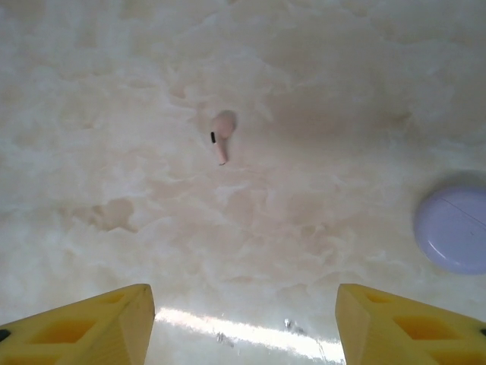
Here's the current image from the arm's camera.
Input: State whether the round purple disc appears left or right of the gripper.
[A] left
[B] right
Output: [B] right
